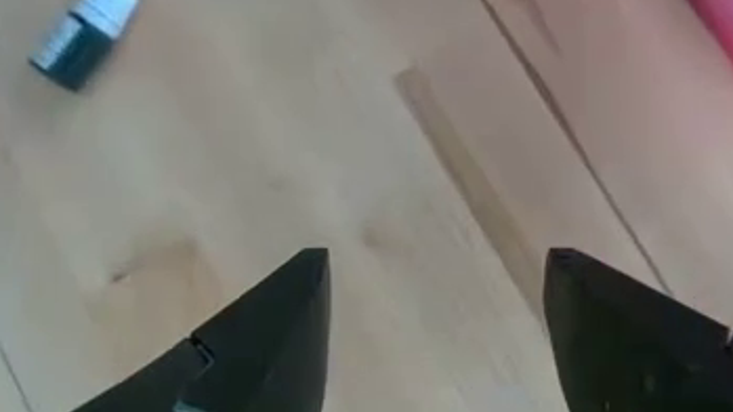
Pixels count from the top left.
camera range to the bottle at pixel [87, 28]:
23.3 cm
measured depth of the point at [658, 78]:
24.2 cm
the point at [391, 215] z-depth:
24.2 cm
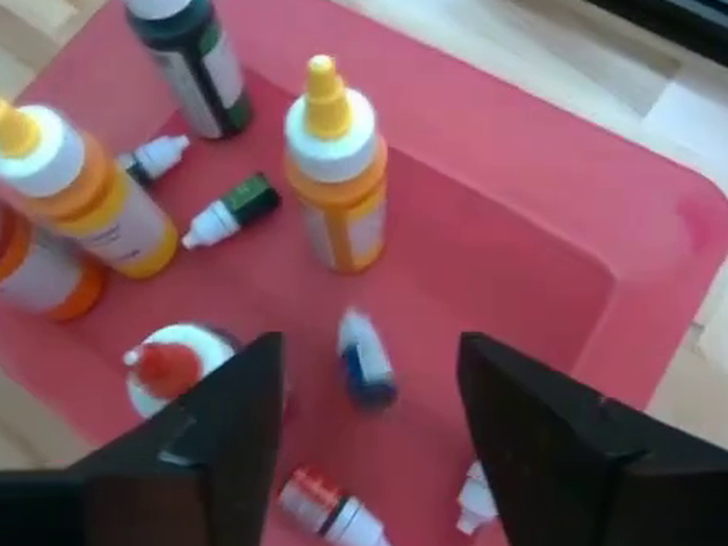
camera range to the red tray at pixel [663, 224]:
21.4 cm
measured depth of the point at [313, 487]:
21.1 cm
the point at [20, 31] z-depth:
30.2 cm
